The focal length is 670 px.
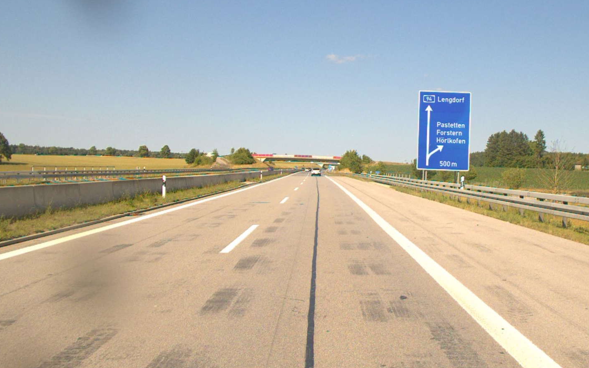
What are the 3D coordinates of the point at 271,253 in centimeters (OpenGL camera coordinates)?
(-42, -123, -1252)

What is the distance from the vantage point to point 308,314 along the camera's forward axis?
286 inches

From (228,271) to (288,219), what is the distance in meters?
10.7

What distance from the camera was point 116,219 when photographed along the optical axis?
21491 millimetres

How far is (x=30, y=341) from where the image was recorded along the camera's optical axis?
20.5ft

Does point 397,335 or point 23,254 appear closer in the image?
point 397,335

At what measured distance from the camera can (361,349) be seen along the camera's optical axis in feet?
19.6

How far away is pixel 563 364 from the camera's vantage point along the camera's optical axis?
535cm

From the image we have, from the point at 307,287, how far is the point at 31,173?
45966 mm

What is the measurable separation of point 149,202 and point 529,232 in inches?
651

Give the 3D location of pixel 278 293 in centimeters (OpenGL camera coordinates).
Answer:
(-20, -132, -856)

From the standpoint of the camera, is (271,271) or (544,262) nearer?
(271,271)

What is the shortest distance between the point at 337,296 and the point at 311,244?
18.7ft

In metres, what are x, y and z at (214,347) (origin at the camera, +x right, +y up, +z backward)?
(-0.70, -1.36, -5.96)

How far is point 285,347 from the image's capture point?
5.94 meters

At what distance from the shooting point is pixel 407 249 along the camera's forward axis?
13.5m

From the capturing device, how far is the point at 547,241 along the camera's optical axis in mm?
14669

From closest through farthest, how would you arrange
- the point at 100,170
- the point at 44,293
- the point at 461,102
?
the point at 44,293, the point at 461,102, the point at 100,170

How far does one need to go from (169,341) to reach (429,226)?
13463 mm

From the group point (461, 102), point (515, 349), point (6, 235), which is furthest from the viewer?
point (461, 102)

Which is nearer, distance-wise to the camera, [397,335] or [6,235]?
[397,335]

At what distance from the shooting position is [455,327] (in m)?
6.72

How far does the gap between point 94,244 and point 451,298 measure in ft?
27.9
